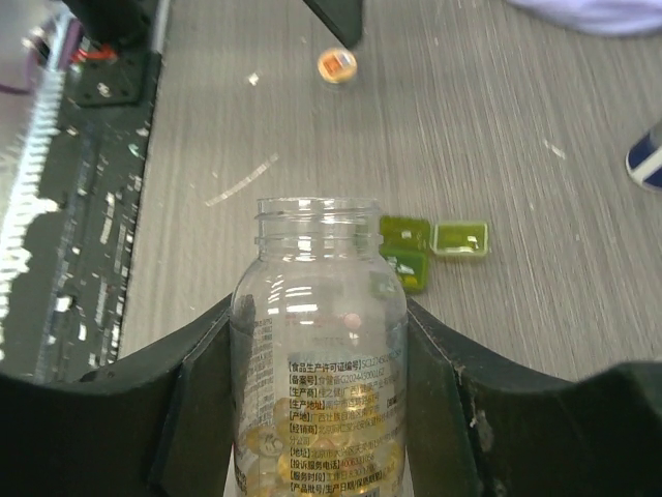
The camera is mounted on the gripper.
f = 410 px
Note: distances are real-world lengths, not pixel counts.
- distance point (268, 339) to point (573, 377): 27.7 centimeters
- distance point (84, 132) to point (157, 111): 7.6 centimeters
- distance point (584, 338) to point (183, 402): 31.2 centimeters
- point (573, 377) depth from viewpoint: 28.9 centimeters
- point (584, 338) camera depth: 29.7 centimeters
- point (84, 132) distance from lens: 40.4 centimeters
